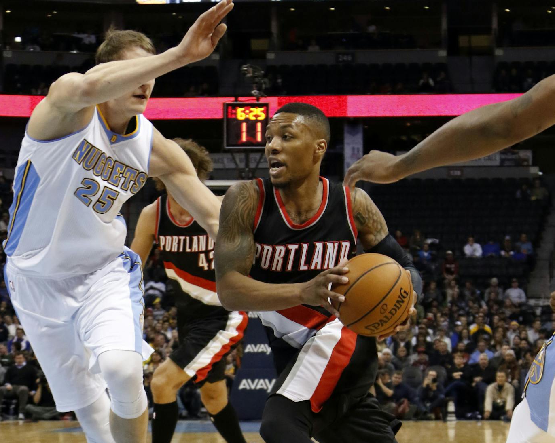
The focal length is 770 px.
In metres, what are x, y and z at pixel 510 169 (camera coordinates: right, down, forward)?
(6.05, -1.34, 19.95)

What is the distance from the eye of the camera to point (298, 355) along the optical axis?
3.49 metres

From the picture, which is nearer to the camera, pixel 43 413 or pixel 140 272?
pixel 140 272

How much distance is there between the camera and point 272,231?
11.2 feet

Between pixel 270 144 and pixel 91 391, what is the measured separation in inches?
61.8

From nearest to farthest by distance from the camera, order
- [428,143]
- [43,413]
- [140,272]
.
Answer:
[428,143] < [140,272] < [43,413]

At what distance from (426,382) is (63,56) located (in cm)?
1599

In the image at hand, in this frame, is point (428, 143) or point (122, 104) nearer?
point (428, 143)

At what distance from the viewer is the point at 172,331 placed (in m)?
11.6

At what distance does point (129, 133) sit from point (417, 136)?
793 inches

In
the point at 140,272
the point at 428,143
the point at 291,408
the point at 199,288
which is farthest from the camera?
the point at 199,288

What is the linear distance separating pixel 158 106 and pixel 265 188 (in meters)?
16.5

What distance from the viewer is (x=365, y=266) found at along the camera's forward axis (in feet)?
10.2

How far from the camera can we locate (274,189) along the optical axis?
3475 mm

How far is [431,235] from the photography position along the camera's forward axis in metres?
18.2

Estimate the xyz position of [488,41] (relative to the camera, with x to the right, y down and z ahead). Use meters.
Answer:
(6.68, -5.68, 24.29)

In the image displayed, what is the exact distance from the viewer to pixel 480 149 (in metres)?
2.18

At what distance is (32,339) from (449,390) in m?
7.52

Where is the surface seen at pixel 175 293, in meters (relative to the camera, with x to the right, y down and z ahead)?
(-0.76, 0.54, 5.75)

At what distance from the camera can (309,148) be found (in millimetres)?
3404

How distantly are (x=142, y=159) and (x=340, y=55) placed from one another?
59.8 ft

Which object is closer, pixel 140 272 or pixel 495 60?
pixel 140 272

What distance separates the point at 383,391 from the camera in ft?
32.6
